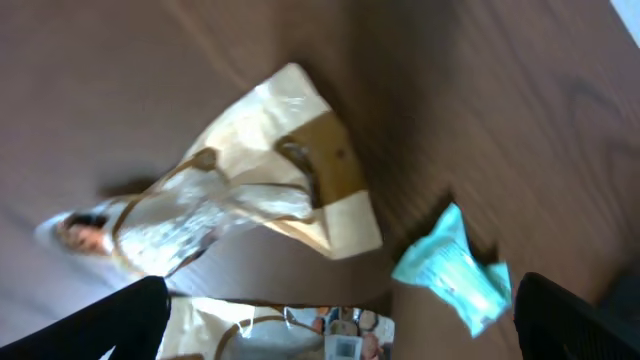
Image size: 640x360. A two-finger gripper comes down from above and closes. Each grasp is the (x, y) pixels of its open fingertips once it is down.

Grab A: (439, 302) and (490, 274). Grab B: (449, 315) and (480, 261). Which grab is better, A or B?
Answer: B

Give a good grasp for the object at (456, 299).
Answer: [[426, 311], [476, 236]]

